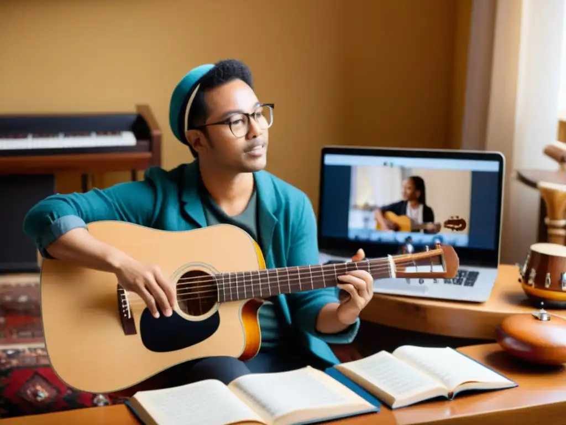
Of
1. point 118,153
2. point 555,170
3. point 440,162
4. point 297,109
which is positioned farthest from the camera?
point 297,109

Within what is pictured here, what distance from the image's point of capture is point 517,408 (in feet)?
3.95

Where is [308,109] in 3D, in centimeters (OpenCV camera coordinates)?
(12, -47, 335)

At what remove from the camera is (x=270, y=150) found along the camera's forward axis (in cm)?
334

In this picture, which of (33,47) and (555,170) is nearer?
(555,170)

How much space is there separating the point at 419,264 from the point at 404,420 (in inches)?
13.6

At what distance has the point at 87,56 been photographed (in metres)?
3.14

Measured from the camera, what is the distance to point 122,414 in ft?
3.89

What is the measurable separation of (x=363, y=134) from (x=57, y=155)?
139cm

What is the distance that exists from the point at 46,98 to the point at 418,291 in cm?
205

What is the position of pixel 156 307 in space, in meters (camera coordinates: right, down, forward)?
(-0.23, 0.17, 1.32)

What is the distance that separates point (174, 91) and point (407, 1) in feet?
6.81

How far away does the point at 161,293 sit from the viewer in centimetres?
130

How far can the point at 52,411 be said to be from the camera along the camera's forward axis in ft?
6.07

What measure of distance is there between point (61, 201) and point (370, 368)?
67 cm

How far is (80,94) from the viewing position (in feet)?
10.4

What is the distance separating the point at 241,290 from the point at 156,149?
1.52 meters

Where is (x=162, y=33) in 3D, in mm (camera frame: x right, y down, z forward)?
(-523, -778, 3160)

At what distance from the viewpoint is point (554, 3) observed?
7.72 feet

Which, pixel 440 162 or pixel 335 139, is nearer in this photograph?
pixel 440 162

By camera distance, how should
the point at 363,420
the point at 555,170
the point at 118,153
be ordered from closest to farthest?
the point at 363,420 < the point at 555,170 < the point at 118,153

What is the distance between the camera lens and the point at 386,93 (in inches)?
131
